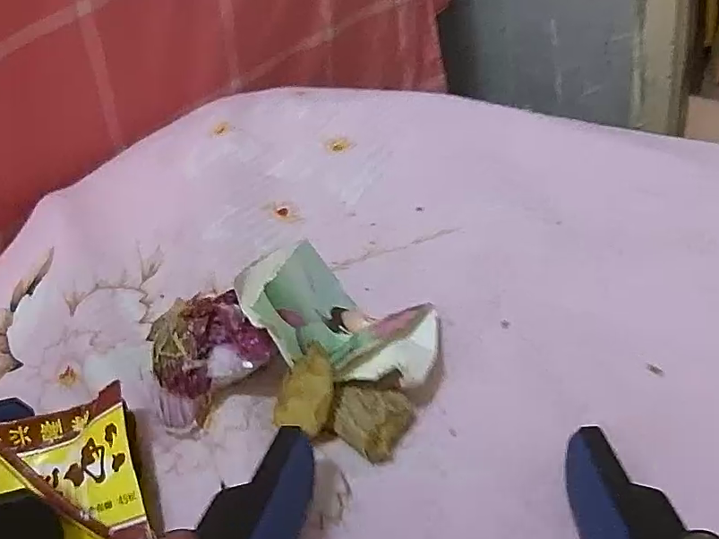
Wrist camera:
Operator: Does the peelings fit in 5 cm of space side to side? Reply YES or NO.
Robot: YES
